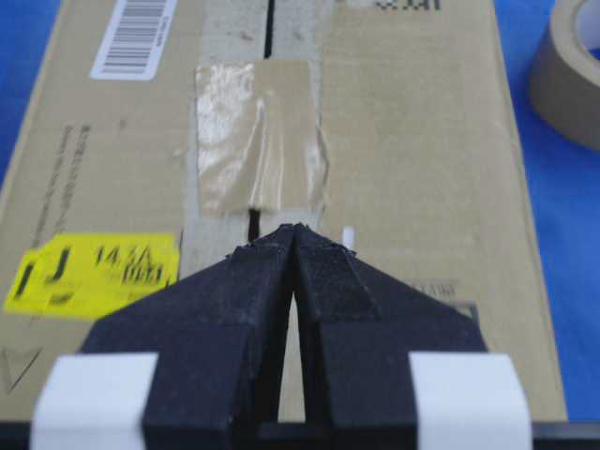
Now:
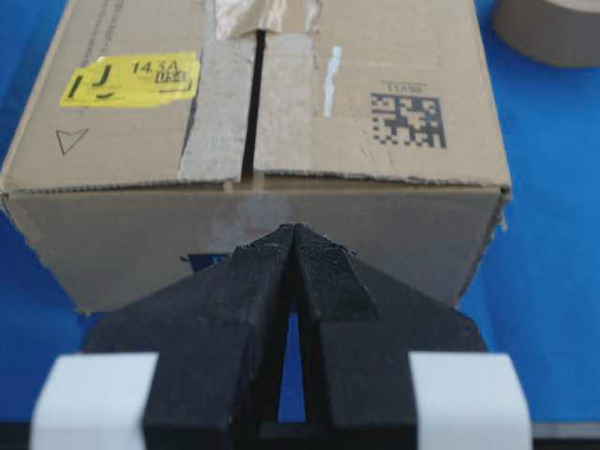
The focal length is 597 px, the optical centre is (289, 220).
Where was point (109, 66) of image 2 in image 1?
[66, 249]
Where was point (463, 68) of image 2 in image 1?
[505, 256]
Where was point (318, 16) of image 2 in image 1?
[324, 180]
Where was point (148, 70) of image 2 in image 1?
[115, 261]
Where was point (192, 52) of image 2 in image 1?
[170, 233]
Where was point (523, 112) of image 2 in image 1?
[558, 213]
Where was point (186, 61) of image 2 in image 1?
[161, 248]
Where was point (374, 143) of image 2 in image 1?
hidden
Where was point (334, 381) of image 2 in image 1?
on the gripper
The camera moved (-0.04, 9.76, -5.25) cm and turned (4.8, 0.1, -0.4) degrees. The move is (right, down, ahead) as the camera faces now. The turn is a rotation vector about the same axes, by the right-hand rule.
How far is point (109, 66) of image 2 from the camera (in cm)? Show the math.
In image 1: (66, 249)
Lens distortion: small
Corrected for the turn = (66, 249) rotated by (-4.8, -0.1, 0.4) degrees = (63, 298)
Shift in y = 298 − 66 = 232 px
Pixels from centre = 298 − 220 = 78 px
Depth = (focal length × move down − pixels from centre × move ahead) / shift = (597 × 9.76 − 78 × (-5.25)) / 232 = (5826.72 − (-409.5)) / 232 = 6236.22 / 232 = 26.9 cm
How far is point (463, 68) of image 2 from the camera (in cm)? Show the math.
In image 1: (505, 256)
Lens distortion: small
Corrected for the turn = (505, 256) rotated by (-4.8, -0.1, 0.4) degrees = (505, 308)
Shift in y = 308 − 68 = 240 px
Pixels from centre = 308 − 220 = 88 px
Depth = (focal length × move down − pixels from centre × move ahead) / shift = (597 × 9.76 − 88 × (-5.25)) / 240 = (5826.72 − (-462)) / 240 = 6288.72 / 240 = 26.2 cm
